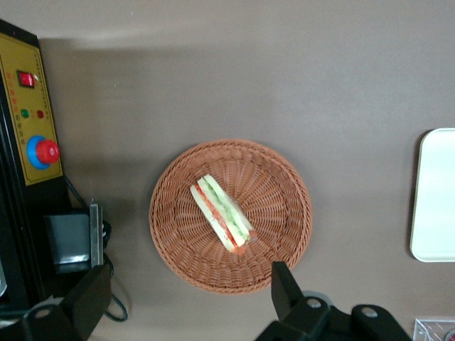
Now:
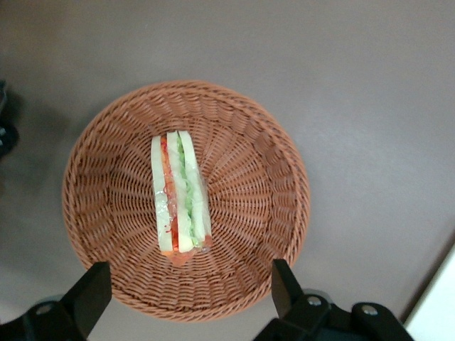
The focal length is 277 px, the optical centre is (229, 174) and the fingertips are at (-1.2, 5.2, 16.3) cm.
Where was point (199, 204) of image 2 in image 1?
[236, 215]
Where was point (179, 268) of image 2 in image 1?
[244, 257]
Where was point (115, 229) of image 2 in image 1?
[193, 252]
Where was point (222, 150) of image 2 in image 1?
[234, 174]
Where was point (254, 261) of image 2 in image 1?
[289, 231]
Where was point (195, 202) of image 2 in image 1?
[233, 215]
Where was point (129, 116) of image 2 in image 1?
[170, 182]
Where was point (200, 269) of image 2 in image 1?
[257, 252]
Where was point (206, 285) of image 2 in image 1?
[266, 261]
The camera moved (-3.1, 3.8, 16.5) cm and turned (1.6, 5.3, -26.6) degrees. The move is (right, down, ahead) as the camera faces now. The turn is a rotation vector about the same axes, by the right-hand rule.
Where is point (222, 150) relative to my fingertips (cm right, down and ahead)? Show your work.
Same point in image 1: (234, 174)
Lens distortion: small
Without the rotation = (234, 174) rotated by (-1.6, -5.3, 26.6) degrees = (207, 178)
Parallax in y = 178 - 150 = 28 px
Pixels from centre = 178 - 174 = 4 px
Depth = (focal length * move down - pixels from centre * move ahead) / parallax = (277 * 3.8 - 4 * 16.5) / 28 = (1052.6 - 66) / 28 = 986.6 / 28 = 35.2 cm
Right of the camera = (x - centre x) * depth / focal length = (222 - 229) * 35.2 / 277 = -0.9 cm
Down from the camera = (y - centre y) * depth / focal length = (150 - 174) * 35.2 / 277 = -3.0 cm
Offset = (right, down, depth) - fingertips = (-0.9, -3.0, 35.2) - (-1.2, 5.2, 16.3) = (0.3, -8.2, 18.9) cm
If I closed now, would that point be between the fingertips? no
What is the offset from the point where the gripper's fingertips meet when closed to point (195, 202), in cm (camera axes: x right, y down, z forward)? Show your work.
Same point in image 1: (233, 215)
Lens distortion: small, but there's too little parallax to triangulate reliably
Depth ≈ 28.4 cm
Right of the camera = (x - centre x) * depth / focal length = (195 - 229) * 28.4 / 277 = -3.5 cm
Down from the camera = (y - centre y) * depth / focal length = (202 - 174) * 28.4 / 277 = 2.9 cm
Offset = (right, down, depth) - fingertips = (-3.5, 2.9, 28.4) - (-1.2, 5.2, 16.3) = (-2.3, -2.3, 12.1) cm
If I closed now, would that point be between the fingertips? no
